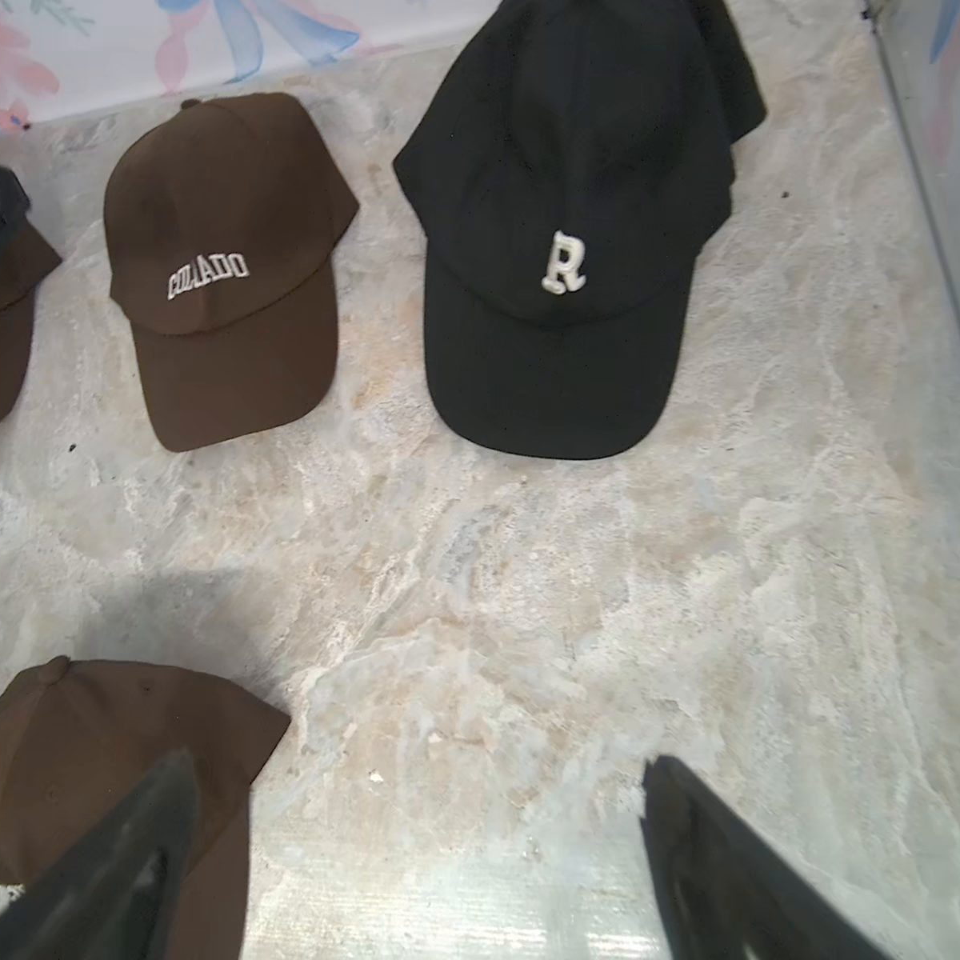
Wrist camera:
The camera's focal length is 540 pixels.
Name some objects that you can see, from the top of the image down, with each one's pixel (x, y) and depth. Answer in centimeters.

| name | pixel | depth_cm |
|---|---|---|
| black baseball cap | [566, 179] | 28.7 |
| brown baseball cap | [224, 222] | 38.6 |

